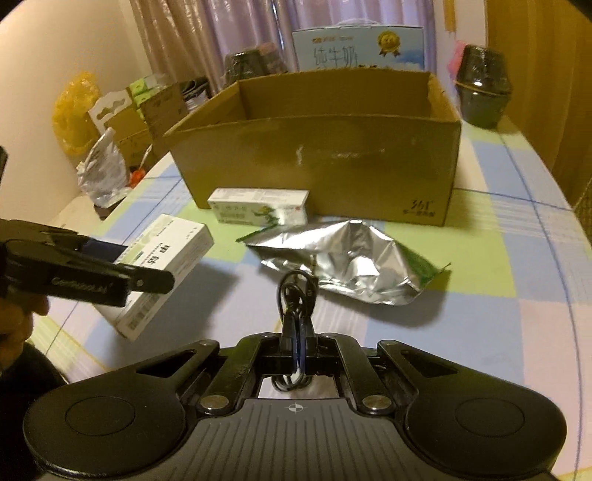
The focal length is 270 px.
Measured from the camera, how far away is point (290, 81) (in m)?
0.40

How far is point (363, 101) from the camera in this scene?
39.0 centimetres

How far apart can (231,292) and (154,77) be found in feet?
5.00

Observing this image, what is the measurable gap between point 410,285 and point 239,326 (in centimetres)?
15.2

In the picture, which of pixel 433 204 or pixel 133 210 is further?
pixel 133 210

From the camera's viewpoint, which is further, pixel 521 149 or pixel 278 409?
pixel 521 149

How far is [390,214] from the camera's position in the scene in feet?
0.98

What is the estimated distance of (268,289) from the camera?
0.889 feet

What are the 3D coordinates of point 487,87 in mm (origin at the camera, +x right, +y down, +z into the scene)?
(366, -322, 358)

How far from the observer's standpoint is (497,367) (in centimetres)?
17.1

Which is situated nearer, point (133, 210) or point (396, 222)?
point (396, 222)

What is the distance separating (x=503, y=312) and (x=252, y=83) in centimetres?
49.4

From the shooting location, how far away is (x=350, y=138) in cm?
24.0

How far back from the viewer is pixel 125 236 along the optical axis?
1.268 feet

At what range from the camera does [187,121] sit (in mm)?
331

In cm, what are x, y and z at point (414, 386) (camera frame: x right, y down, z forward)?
(3.0, 3.3, 6.0)

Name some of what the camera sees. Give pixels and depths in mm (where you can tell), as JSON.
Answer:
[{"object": "foil pouch", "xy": [352, 259], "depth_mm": 233}, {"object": "coiled black cable", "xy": [296, 296]}, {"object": "tablet box", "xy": [168, 245], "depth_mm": 230}]

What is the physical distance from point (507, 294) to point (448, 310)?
0.235 ft
